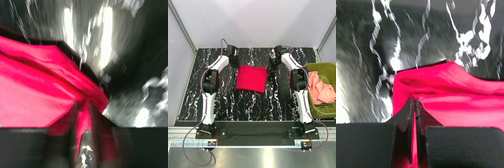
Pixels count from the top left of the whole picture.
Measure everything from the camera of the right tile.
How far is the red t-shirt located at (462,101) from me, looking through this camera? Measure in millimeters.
Roughly 191 mm from the viewpoint.

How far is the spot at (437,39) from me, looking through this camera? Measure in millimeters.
Roughly 163 mm from the viewpoint.

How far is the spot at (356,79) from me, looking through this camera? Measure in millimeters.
Roughly 146 mm from the viewpoint.

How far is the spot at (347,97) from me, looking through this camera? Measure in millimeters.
Roughly 149 mm from the viewpoint.

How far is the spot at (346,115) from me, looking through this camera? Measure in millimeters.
Roughly 155 mm from the viewpoint.

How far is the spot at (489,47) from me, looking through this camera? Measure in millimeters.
Roughly 193 mm from the viewpoint.

